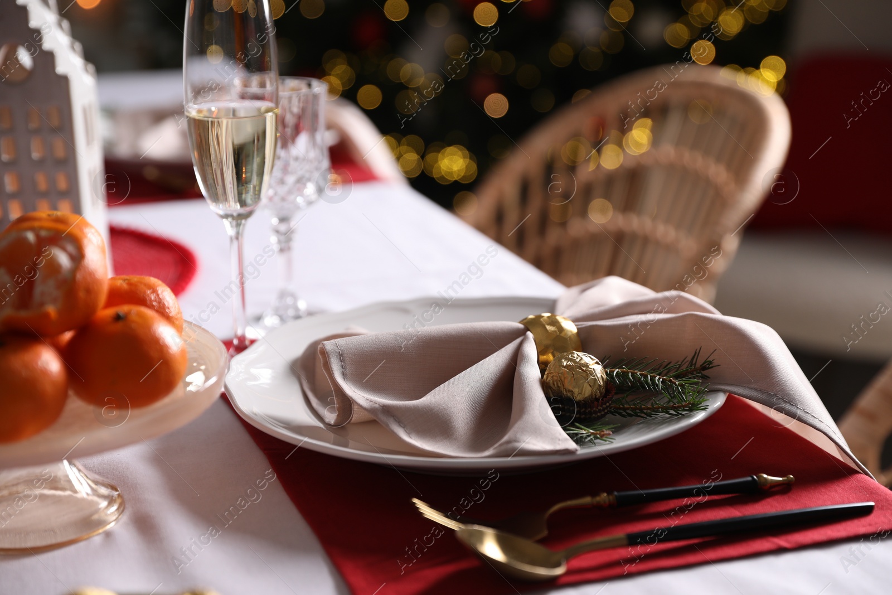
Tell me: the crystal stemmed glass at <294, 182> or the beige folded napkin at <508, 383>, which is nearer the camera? Looks like the beige folded napkin.
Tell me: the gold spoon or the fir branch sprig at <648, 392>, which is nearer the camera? Looks like the gold spoon.
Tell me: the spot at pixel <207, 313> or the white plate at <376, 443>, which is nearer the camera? Looks like the white plate at <376, 443>.
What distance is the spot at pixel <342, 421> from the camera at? Looks like 613mm.
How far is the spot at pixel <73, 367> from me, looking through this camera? 534mm, roughly.
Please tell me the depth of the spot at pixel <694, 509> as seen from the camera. I'd say 565mm.
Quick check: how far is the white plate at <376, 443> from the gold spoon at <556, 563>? Around 122mm, point to point.
